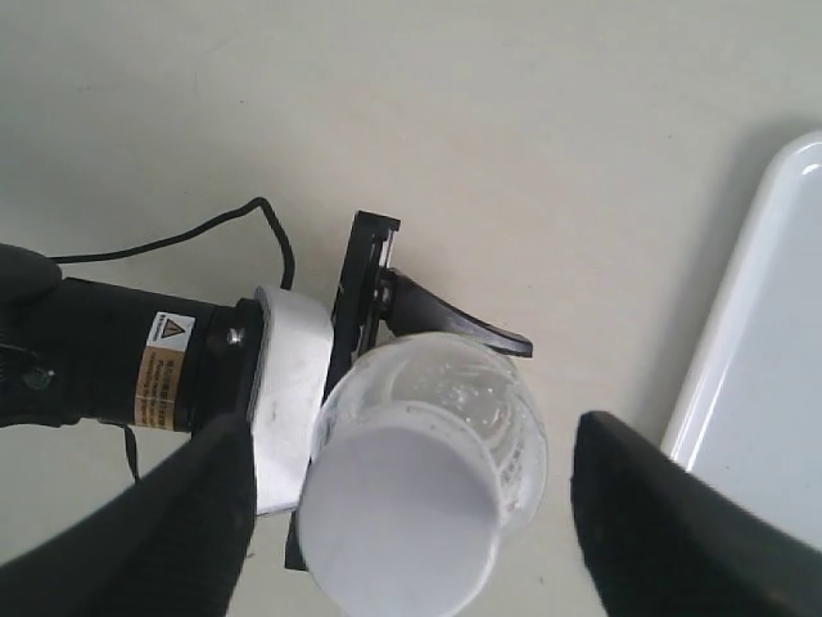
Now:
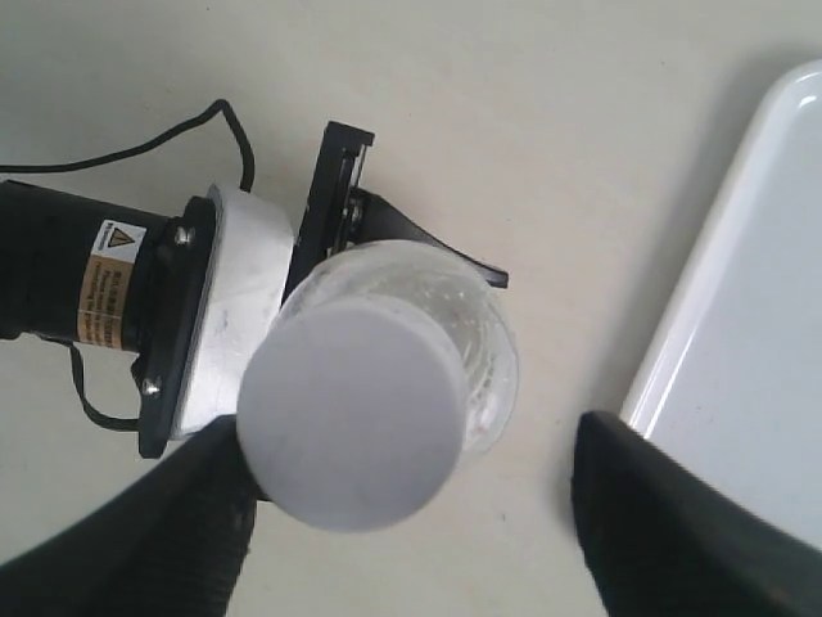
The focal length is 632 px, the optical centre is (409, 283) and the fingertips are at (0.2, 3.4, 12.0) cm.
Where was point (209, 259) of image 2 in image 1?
[259, 357]
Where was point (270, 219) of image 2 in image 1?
[311, 315]
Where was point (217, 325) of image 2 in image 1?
[267, 417]
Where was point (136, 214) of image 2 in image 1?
[185, 303]
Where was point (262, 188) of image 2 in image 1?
[300, 277]
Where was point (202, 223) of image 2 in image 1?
[251, 325]
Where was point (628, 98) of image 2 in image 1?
[638, 169]
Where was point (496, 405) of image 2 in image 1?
[529, 486]
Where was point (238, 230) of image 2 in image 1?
[283, 330]
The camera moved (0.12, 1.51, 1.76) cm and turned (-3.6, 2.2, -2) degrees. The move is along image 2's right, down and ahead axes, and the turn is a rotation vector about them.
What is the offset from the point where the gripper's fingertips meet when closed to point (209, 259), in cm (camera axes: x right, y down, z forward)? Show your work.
In image 1: (259, 357)
Lens distortion: small
Without the rotation = (259, 357) rotated by (3.6, -2.2, 2) degrees = (232, 312)
Shift in y = 312 - 259 = 53 px
Pixels from centre = 312 - 283 = 29 px
Depth = (focal length * move down - pixels from centre * move ahead) / shift = (632 * 1.51 - 29 * 1.76) / 53 = (954.32 - 51.04) / 53 = 903.28 / 53 = 17.0 cm
Right of the camera = (x - centre x) * depth / focal length = (209 - 409) * 17.0 / 632 = -5.4 cm
Down from the camera = (y - centre y) * depth / focal length = (259 - 283) * 17.0 / 632 = -0.6 cm
Offset = (right, down, depth) - fingertips = (-5.4, -0.6, 17.0) - (0.2, 3.4, 12.0) = (-5.6, -4.0, 5.0) cm
Would the fingertips close on that exact spot? no
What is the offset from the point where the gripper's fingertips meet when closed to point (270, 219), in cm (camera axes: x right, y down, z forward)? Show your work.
In image 1: (311, 315)
Lens distortion: small
Without the rotation = (311, 315) rotated by (3.6, -2.2, 2) degrees = (286, 271)
Shift in y = 271 - 219 = 52 px
Pixels from centre = 271 - 283 = -12 px
Depth = (focal length * move down - pixels from centre * move ahead) / shift = (632 * 1.51 - (-12) * 1.76) / 52 = (954.32 - (-21.12)) / 52 = 975.44 / 52 = 18.8 cm
Right of the camera = (x - centre x) * depth / focal length = (270 - 409) * 18.8 / 632 = -4.1 cm
Down from the camera = (y - centre y) * depth / focal length = (219 - 283) * 18.8 / 632 = -1.9 cm
Offset = (right, down, depth) - fingertips = (-4.1, -1.9, 18.8) - (0.2, 3.4, 12.0) = (-4.3, -5.3, 6.8) cm
Would the fingertips close on that exact spot? no
